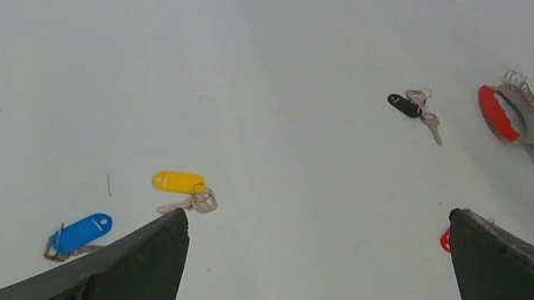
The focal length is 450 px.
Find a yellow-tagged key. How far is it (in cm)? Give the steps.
Position in the image: (173, 182)
Edge pixels: (152, 179), (204, 185)
Size in the image = √((204 − 152)² + (185 − 179)²) = 52 px
Real size ≈ 4.8 cm
Distance from the camera = focal length × real size ÷ size in the image = 450 × 4.8 ÷ 52 = 41.5 cm
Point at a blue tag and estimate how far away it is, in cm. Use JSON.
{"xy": [81, 233], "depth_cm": 36.8}
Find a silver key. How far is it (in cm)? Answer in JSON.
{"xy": [428, 118], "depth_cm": 57.2}
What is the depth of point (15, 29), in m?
0.492
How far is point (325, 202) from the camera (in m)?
0.455
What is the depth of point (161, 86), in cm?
49.5
